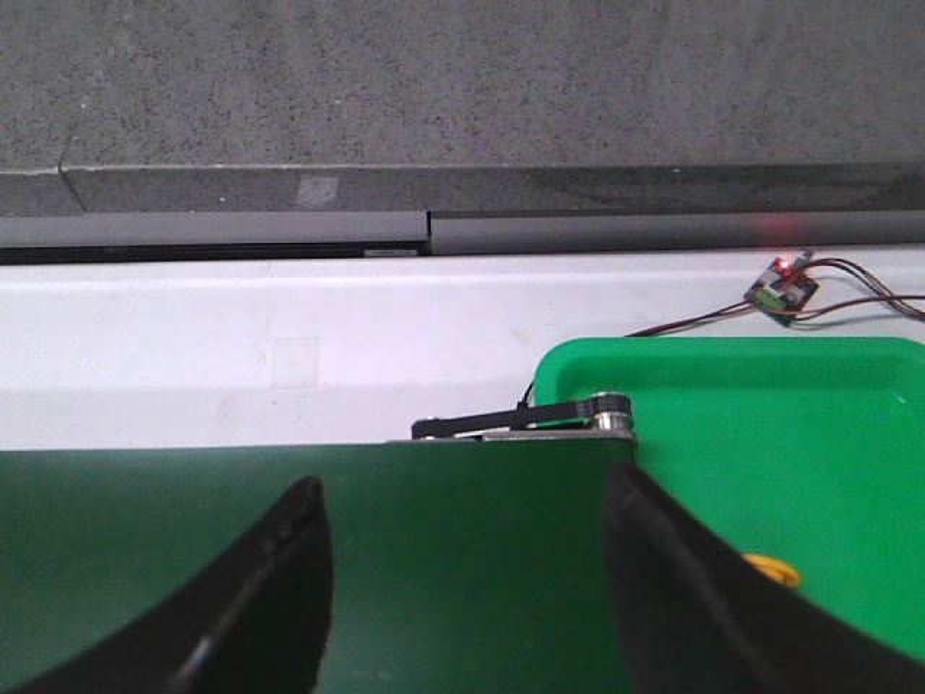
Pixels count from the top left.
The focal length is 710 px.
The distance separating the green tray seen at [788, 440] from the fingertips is 37.6cm.
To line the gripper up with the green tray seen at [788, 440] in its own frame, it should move 19.5cm to the right and 14.4cm down.
